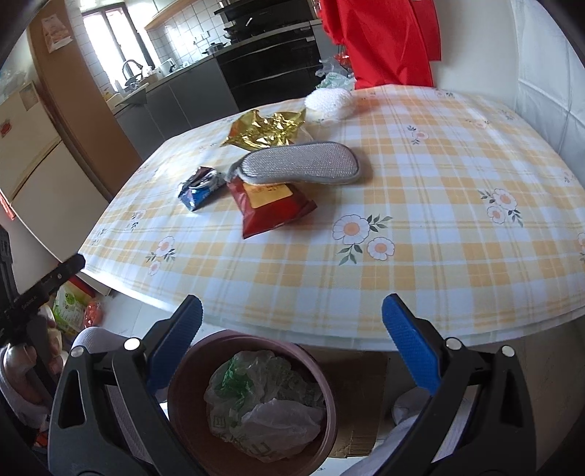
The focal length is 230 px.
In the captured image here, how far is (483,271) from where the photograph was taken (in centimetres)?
15.3

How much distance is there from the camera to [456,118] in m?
0.319

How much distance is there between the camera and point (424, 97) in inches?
15.81

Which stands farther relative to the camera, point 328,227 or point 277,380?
point 277,380

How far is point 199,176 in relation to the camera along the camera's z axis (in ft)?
1.243

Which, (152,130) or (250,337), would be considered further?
(152,130)

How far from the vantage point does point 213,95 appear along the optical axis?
1.823m

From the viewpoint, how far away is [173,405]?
0.804 feet

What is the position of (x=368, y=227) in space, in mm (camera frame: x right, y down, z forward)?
(78, -7, 225)

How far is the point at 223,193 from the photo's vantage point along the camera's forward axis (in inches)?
13.43

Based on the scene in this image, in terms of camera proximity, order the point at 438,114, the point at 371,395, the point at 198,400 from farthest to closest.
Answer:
the point at 371,395
the point at 438,114
the point at 198,400

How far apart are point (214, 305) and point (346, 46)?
628mm

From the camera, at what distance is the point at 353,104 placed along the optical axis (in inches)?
15.14

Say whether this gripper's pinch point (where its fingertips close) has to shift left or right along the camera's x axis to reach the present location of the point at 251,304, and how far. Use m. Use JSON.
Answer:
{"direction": "left", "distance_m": 0.041}

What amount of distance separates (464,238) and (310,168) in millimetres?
192

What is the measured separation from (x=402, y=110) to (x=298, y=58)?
166.0 cm

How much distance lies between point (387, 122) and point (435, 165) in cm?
15.3

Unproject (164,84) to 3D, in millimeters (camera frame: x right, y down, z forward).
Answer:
(-1078, -1258, 1340)

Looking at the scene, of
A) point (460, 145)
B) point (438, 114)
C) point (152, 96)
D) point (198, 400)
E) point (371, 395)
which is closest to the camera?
point (460, 145)

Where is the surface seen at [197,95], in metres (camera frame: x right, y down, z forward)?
(-0.945, -1.372, 1.776)

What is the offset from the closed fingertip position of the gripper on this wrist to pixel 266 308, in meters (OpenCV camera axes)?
(-0.026, 0.032, 0.072)

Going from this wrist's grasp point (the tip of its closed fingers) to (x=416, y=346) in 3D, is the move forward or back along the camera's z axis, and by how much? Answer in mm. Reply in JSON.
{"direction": "back", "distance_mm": 59}

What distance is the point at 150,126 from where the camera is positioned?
130.4cm

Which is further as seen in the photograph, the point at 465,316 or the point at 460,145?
the point at 460,145

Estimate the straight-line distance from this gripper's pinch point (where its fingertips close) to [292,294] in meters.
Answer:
0.076

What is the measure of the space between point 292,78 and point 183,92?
1005mm

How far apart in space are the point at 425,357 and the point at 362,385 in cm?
47.3
